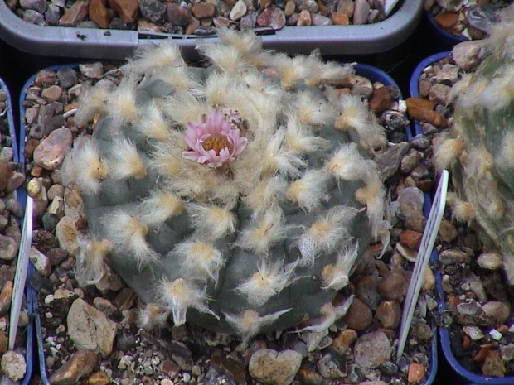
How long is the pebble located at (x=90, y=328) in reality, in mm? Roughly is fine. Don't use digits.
twenty-one millimetres
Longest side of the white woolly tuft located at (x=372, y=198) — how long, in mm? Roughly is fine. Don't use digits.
twenty-five millimetres
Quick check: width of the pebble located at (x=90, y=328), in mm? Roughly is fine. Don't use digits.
fourteen millimetres
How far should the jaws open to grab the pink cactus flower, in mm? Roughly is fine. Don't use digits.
eighteen millimetres
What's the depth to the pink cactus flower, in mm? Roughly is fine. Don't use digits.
two hundred ninety-seven millimetres
